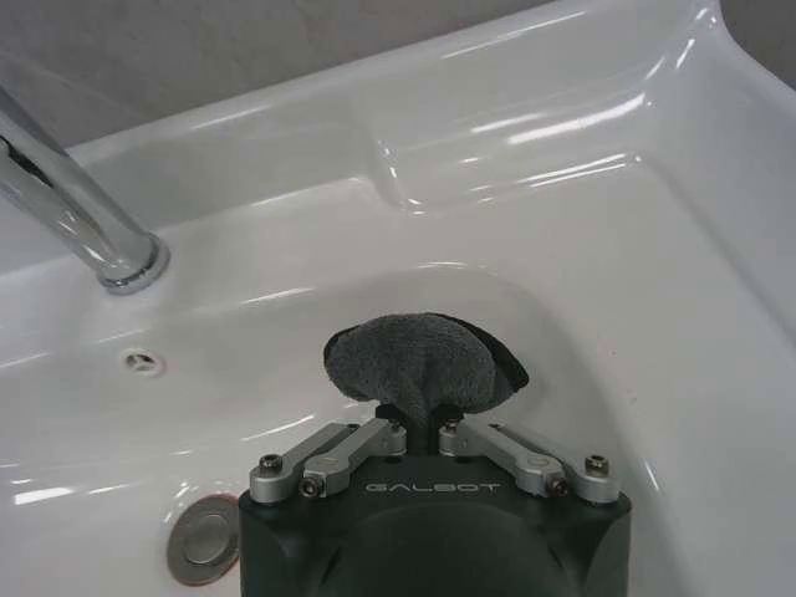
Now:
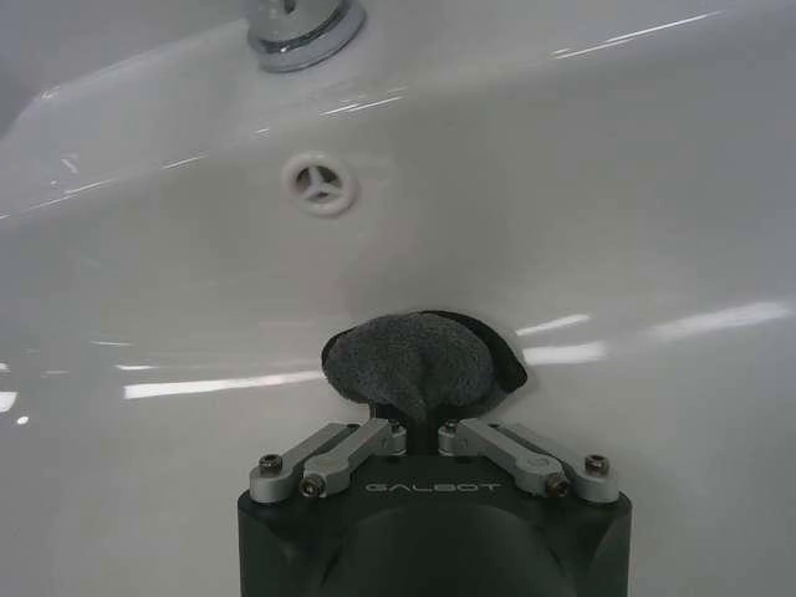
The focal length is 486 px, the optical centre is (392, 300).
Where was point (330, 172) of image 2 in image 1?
[146, 357]
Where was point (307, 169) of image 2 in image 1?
[132, 355]
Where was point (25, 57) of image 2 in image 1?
out of view
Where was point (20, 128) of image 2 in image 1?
out of view
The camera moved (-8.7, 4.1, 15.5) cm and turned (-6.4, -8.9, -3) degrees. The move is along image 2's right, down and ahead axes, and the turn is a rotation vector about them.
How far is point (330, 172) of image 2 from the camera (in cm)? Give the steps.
Match in image 1: (146, 357)
Lens distortion: small
Without the rotation = (146, 357) rotated by (6.4, 8.9, 3) degrees = (235, 290)
Shift in y = 290 − 172 = 118 px
Pixels from centre = 290 − 300 = -10 px
Depth = (focal length × move down − pixels from centre × move ahead) ÷ shift = (486 × 4.1 − (-10) × 15.5) ÷ 118 = (1992.6 − (-155)) ÷ 118 = 2147.6 ÷ 118 = 18.2 cm
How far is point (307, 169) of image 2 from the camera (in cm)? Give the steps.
Match in image 1: (132, 355)
Lens distortion: small
Without the rotation = (132, 355) rotated by (6.4, 8.9, 3) degrees = (222, 288)
Shift in y = 288 − 169 = 119 px
Pixels from centre = 288 − 300 = -12 px
Depth = (focal length × move down − pixels from centre × move ahead) ÷ shift = (486 × 4.1 − (-12) × 15.5) ÷ 119 = (1992.6 − (-186)) ÷ 119 = 2178.6 ÷ 119 = 18.3 cm
